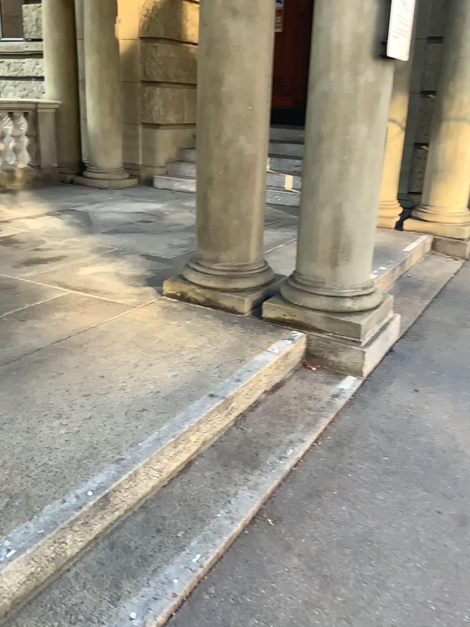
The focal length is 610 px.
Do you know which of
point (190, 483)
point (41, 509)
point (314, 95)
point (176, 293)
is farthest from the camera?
point (176, 293)

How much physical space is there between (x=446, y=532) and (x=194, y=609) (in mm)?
916

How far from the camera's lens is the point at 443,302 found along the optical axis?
429cm

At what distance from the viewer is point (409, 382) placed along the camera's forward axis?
3137mm

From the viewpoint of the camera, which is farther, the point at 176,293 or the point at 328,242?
the point at 176,293

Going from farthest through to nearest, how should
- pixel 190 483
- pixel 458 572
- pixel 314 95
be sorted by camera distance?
pixel 314 95 → pixel 190 483 → pixel 458 572

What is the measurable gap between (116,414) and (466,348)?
7.25 feet

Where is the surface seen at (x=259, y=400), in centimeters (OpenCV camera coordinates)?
(12, 40, 283)

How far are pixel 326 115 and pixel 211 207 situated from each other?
841mm

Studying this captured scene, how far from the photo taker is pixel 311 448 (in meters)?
2.53

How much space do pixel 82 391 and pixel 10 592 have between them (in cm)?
95

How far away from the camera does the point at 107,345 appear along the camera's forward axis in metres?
2.95

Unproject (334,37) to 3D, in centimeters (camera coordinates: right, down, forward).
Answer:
(48, -133, 288)

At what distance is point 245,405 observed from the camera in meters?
2.75

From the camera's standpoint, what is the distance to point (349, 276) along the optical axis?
128 inches

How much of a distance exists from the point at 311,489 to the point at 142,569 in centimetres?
73

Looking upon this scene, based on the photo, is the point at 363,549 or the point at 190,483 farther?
the point at 190,483

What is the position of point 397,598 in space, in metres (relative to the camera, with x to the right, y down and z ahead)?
(0.48, 0.84, 1.84)

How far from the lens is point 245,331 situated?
3222mm

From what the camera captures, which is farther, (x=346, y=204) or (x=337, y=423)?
(x=346, y=204)

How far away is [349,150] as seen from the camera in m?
3.01

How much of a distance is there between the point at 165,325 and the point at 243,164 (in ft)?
3.25

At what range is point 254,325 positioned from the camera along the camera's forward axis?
3.32m
